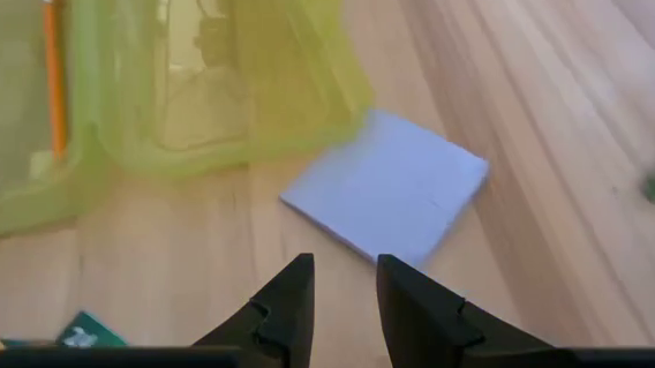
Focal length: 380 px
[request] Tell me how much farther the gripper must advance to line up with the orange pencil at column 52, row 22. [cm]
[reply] 19.4 cm
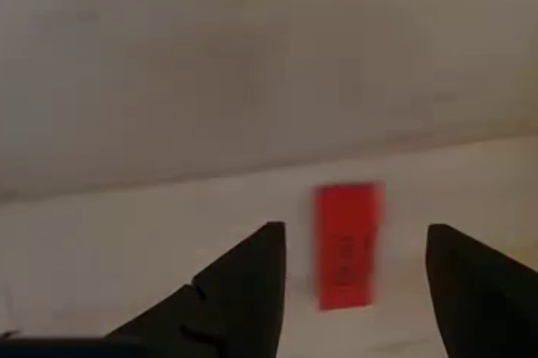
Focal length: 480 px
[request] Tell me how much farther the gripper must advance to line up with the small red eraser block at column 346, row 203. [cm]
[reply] 4.5 cm
